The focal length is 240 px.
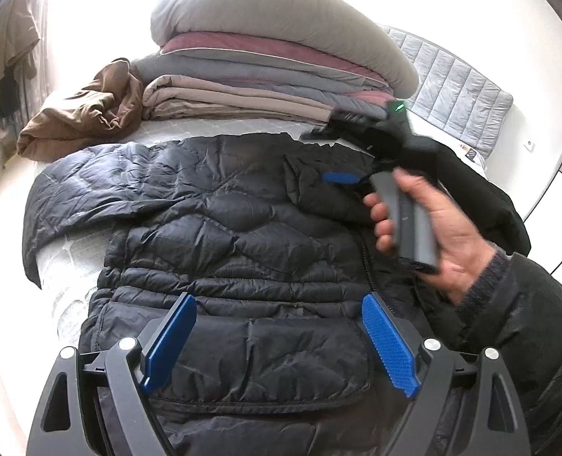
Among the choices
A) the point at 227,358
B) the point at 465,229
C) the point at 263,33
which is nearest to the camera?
the point at 227,358

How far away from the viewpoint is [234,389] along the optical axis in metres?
0.116

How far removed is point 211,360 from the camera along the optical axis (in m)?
0.123

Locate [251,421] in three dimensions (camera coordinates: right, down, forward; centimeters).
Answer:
(-1.7, 11.7, 10.7)

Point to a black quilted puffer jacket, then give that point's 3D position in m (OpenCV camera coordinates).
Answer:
[241,242], at (-0.038, 0.015, 0.229)

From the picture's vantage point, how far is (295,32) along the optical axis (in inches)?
16.63

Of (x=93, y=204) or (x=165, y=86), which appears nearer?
(x=93, y=204)

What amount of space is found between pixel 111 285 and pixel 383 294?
0.874 ft

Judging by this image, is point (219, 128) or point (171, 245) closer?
point (171, 245)

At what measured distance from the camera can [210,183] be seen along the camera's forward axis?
29.9cm

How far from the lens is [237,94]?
0.497m

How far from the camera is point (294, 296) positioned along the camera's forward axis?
205mm

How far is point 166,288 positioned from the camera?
0.566 ft

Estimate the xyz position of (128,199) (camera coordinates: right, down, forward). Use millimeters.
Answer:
(-162, -31, 213)

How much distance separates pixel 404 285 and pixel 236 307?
0.195m

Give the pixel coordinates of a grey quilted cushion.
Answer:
(460, 93)

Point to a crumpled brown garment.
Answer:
(84, 112)

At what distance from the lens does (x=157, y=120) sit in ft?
1.471

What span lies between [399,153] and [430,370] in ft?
0.760

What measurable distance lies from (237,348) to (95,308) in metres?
0.122
